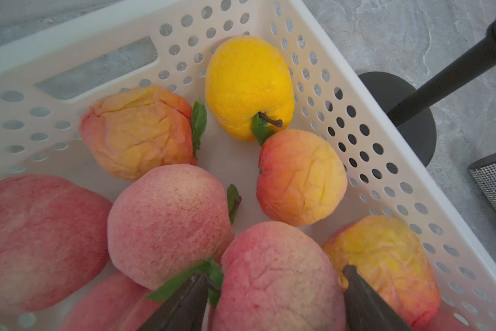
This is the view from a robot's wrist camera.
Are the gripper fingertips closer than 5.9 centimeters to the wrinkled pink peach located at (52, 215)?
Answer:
No.
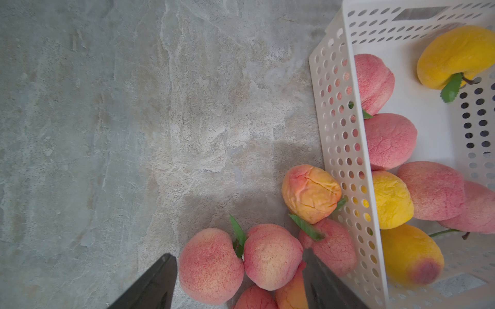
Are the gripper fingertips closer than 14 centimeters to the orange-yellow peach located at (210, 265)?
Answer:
Yes.
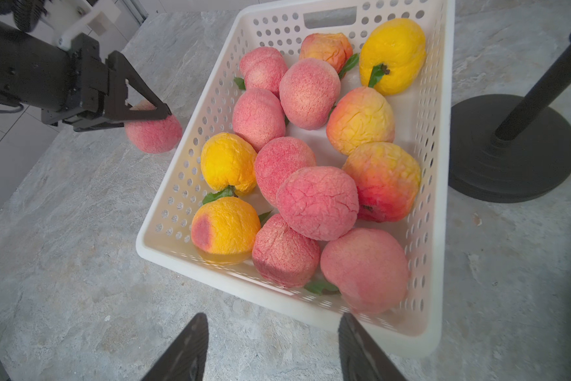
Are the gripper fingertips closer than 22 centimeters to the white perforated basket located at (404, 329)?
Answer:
Yes.
